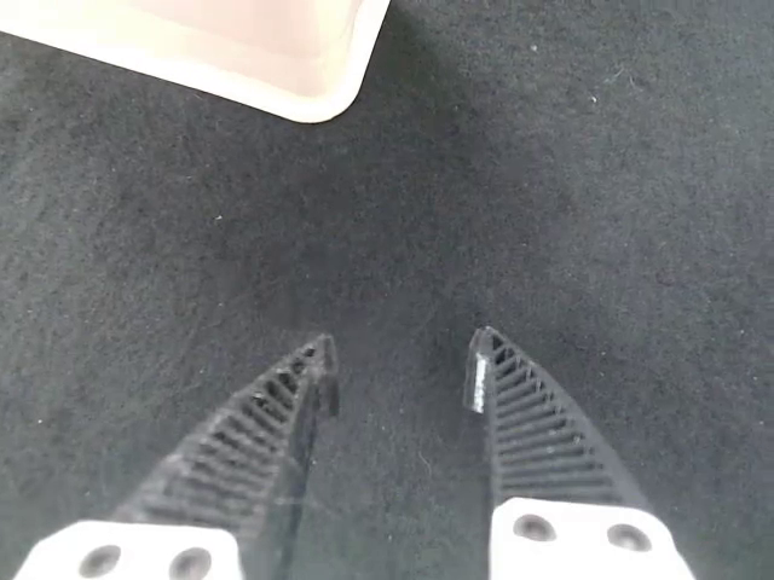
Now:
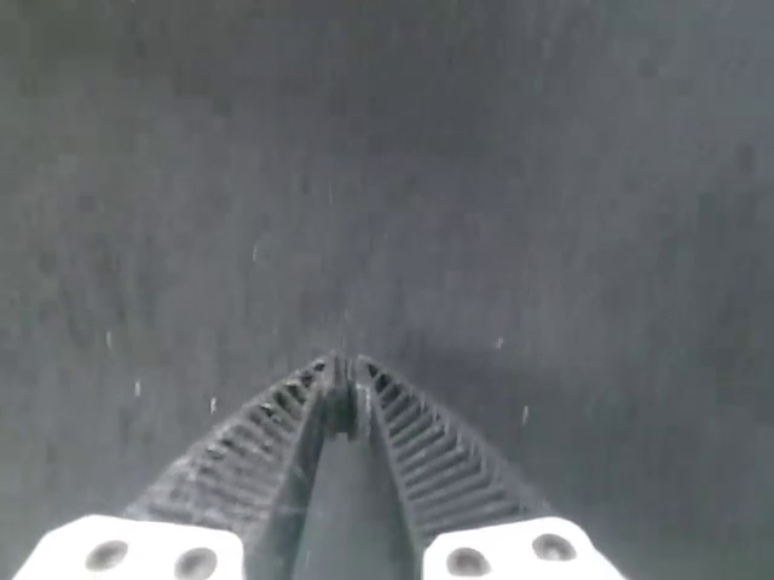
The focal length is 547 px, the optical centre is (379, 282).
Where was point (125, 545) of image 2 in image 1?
on the gripper
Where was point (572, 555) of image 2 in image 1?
on the gripper
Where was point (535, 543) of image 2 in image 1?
on the gripper
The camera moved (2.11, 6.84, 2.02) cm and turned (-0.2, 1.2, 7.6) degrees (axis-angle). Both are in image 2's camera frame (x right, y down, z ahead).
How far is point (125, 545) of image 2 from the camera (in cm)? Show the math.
Same point in image 1: it moves with the camera, so can't triangulate
Depth by eye ≈ 7.6 cm
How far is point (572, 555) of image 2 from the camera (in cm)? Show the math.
Same point in image 1: it moves with the camera, so can't triangulate
Depth by eye ≈ 7.7 cm
